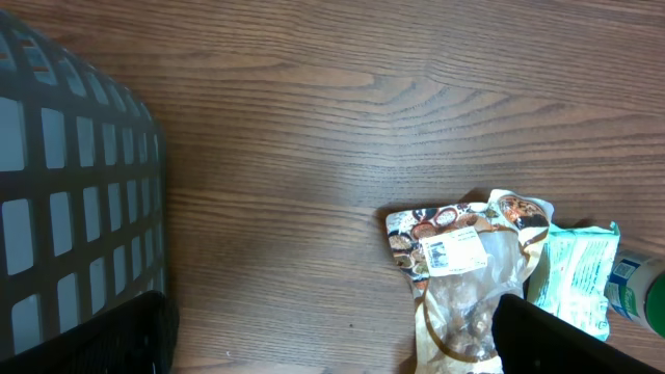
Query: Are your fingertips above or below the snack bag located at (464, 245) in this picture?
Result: Below
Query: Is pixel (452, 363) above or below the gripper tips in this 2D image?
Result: Below
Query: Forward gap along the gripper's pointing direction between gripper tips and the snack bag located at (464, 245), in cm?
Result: 16.7 centimetres
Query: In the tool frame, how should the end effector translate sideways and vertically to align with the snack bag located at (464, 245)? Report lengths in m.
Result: Right by 0.112 metres; down by 0.099 metres
